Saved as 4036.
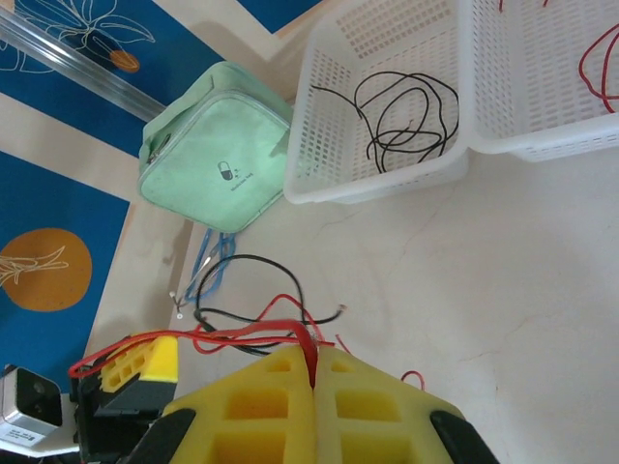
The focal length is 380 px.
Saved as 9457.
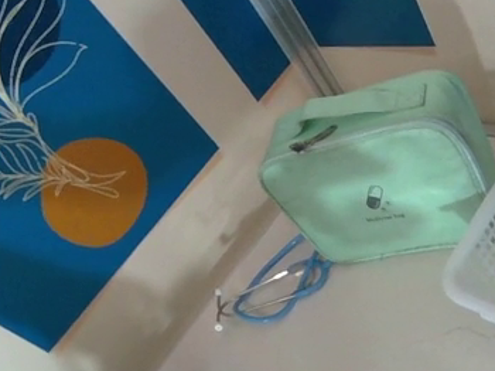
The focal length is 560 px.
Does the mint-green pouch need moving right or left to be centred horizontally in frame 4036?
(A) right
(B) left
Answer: A
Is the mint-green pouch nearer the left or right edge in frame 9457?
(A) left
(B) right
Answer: B
